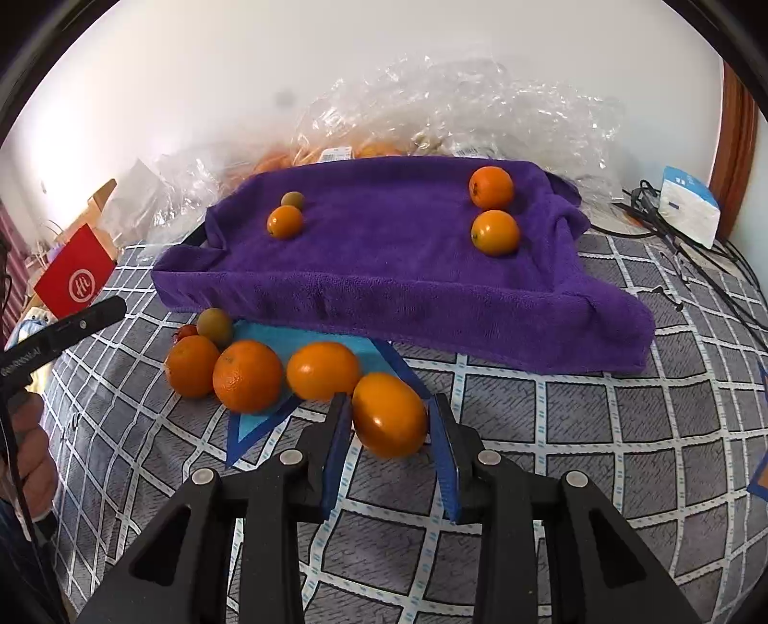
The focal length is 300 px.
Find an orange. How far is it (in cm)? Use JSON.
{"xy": [389, 414], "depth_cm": 10.6}
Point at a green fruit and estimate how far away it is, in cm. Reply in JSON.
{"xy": [216, 326], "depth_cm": 17.1}
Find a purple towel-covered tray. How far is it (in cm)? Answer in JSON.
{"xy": [408, 287], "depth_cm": 13.9}
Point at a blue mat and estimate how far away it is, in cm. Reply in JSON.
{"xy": [259, 418], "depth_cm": 14.2}
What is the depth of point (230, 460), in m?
0.126
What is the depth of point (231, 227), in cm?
27.5
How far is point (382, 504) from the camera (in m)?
0.109
